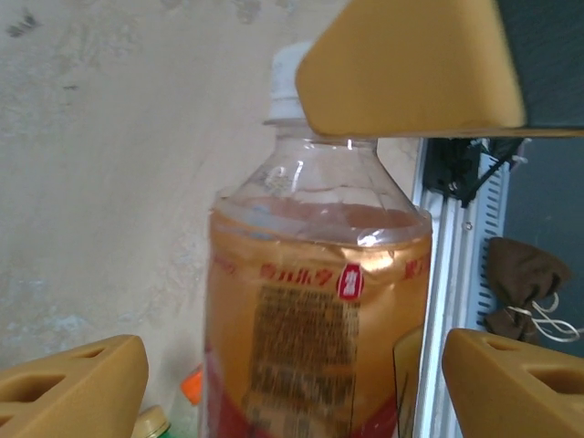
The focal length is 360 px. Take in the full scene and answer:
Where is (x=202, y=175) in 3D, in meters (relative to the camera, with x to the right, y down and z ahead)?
(-0.086, -0.041, 0.354)

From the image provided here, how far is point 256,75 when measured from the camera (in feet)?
1.283

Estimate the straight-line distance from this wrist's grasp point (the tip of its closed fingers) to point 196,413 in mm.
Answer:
272

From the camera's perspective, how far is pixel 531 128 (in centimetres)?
5.3

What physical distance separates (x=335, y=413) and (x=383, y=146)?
0.380 meters

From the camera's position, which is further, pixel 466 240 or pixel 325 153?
pixel 466 240

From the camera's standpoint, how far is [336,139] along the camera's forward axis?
77 millimetres

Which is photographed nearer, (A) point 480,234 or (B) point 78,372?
(B) point 78,372

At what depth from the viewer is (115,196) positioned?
0.329m

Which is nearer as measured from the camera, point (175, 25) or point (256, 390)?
point (256, 390)

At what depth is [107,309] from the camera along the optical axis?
0.309 metres

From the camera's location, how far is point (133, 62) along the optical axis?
1.172 feet

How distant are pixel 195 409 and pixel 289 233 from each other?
30.6 centimetres

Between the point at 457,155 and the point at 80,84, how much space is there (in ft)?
1.376

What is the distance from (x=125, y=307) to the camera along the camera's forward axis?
313 mm

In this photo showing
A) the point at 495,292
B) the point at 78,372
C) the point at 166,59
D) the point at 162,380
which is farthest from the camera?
the point at 495,292

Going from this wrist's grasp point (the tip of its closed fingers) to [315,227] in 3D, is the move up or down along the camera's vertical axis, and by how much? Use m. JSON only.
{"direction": "up", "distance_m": 0.032}

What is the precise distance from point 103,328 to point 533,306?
46.8 centimetres

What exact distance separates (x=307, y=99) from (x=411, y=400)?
7.3cm

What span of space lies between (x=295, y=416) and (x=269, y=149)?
327 mm

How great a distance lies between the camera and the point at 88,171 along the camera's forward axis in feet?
1.070

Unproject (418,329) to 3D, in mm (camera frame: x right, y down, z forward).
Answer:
(29, 26, 80)

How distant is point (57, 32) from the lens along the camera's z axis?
0.343m

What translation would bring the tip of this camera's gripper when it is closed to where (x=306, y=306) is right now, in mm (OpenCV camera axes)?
(3, -17, -25)

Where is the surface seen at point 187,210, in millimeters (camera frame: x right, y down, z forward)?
(-97, -6, 344)

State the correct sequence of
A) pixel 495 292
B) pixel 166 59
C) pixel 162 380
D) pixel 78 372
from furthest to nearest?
pixel 495 292, pixel 166 59, pixel 162 380, pixel 78 372

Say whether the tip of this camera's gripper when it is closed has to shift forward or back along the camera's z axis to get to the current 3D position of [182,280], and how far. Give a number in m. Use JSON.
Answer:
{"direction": "forward", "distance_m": 0.236}
